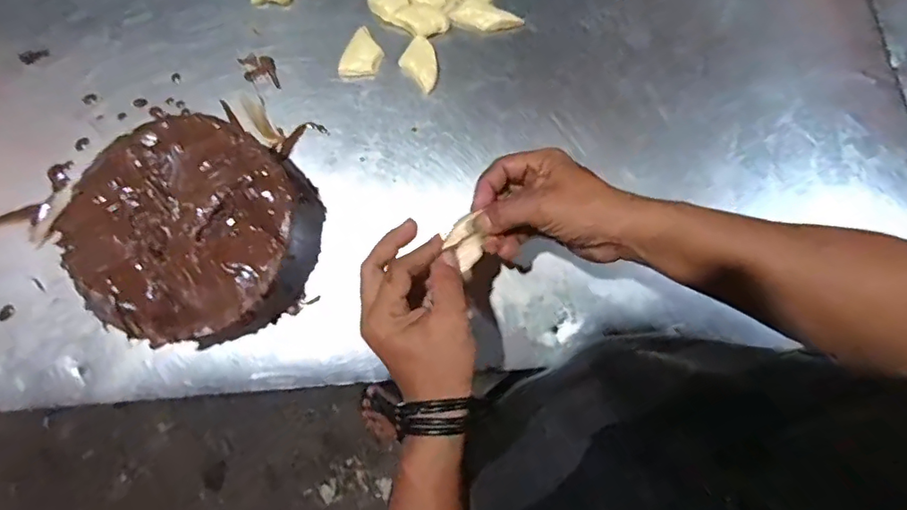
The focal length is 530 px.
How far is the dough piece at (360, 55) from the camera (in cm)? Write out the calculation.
Endpoints: (361, 26), (361, 78)
True span ≈ 5.3 cm
Span in pixels = 78 − 26 = 52 px
Distance from the camera = focal length × true span ÷ span in pixels = 530 × 5.3 ÷ 52 = 54.0 cm
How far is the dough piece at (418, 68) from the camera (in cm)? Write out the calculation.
Endpoints: (406, 48), (437, 81)
True span ≈ 4.6 cm
Span in pixels = √((437 − 406)² + (81 − 48)²) = 45 px
Distance from the camera = focal length × true span ÷ span in pixels = 530 × 4.6 ÷ 45 = 54.2 cm
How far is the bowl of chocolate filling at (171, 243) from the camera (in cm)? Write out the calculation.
Endpoints: (50, 229), (321, 229)
True span ≈ 23.6 cm
Span in pixels = 321 − 50 = 271 px
Distance from the camera = focal length × true span ÷ span in pixels = 530 × 23.6 ÷ 271 = 46.2 cm
